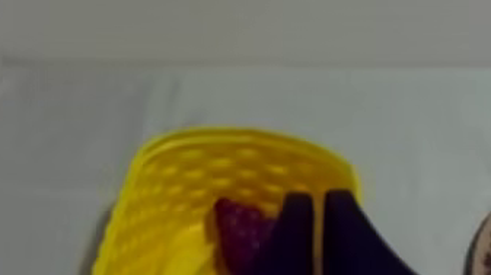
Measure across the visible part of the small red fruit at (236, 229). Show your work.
Actual size: about 5.6 cm
Edge pixels: (220, 257), (251, 205)
Apparent size = sqrt((251 - 220)^2 + (257 - 205)^2) = 61 px
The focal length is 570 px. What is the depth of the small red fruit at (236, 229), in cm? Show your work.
Distance = focal length * actual size / apparent size = 570 * 5.6 / 61 = 52.3 cm
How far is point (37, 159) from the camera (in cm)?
62.0
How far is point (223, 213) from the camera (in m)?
0.507
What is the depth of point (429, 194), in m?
0.619
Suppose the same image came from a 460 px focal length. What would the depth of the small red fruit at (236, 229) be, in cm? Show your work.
Distance = focal length * actual size / apparent size = 460 * 5.6 / 61 = 42.2 cm
